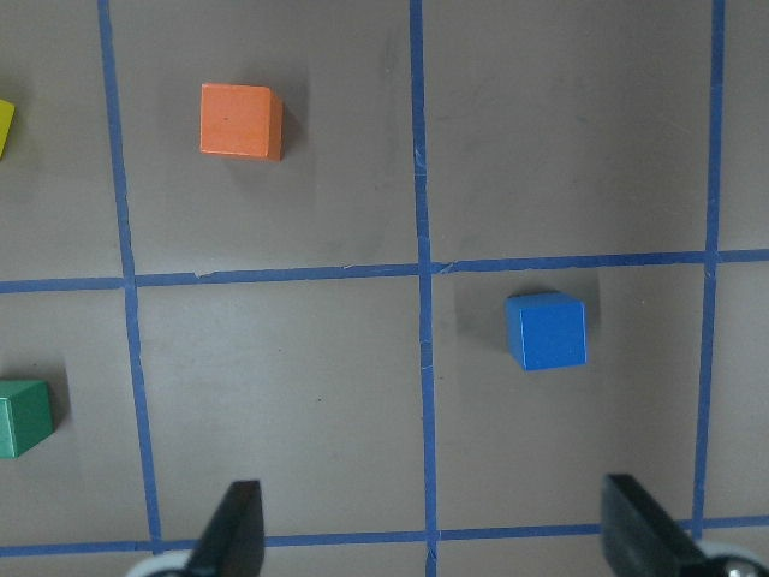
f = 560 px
if the hand moves 0.3 m straight ahead, does it still fall short of the blue block located at (546,323)
(A) Yes (B) No
B
Say whether the green block located at (25,405) is less than 1 m from the pincer tips.
(A) No (B) Yes
B
What's the left-right and up-down distance between where the gripper is pointing and the blue block located at (546,323)?
(A) 0.106 m left; 0.008 m up (B) 0.106 m right; 0.008 m up
B
